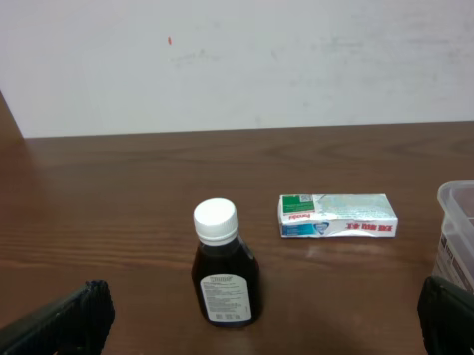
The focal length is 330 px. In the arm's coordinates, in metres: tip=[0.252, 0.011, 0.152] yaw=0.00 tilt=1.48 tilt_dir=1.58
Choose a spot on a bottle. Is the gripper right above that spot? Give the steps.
Bottle: at (226, 270)
Going straight down, the gripper lands: below the image
Gap right in the image ≈ -0.028 m
Gap up in the image ≈ 0.101 m
Image right, in the arm's axes = (cos(yaw), sin(yaw)) = (cos(0.00), sin(0.00)) = (1.000, 0.000)
Image up, in the arm's axes = (-sin(yaw), cos(yaw)) = (0.000, 1.000)
Move = gap right × image right + gap up × image up = -0.028 × (1.000, 0.000) + 0.101 × (0.000, 1.000) = (-0.028, 0.101) m
Target = tip + move = (0.252, 0.011) + (-0.028, 0.101) = (0.224, 0.112) m
Distance to move = √((-0.028)² + 0.101²) = 0.105 m
Lined up (within 0.02 m)? 0.105 ≥ 0.02, so no
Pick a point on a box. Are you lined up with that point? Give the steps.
Box: at (316, 215)
Going straight down, the gripper lands: below the image
Gap right in the image ≈ 0.053 m
Gap up in the image ≈ 0.203 m
Image right, in the arm's axes = (cos(yaw), sin(yaw)) = (cos(0.00), sin(0.00)) = (1.000, 0.000)
Image up, in the arm's axes = (-sin(yaw), cos(yaw)) = (0.000, 1.000)
Move = gap right × image right + gap up × image up = 0.053 × (1.000, 0.000) + 0.203 × (0.000, 1.000) = (0.053, 0.203) m
Target = tip + move = (0.252, 0.011) + (0.053, 0.203) = (0.305, 0.214) m
Distance to move = √(0.053² + 0.203²) = 0.210 m
Lined up (within 0.02 m)? 0.210 ≥ 0.02, so no
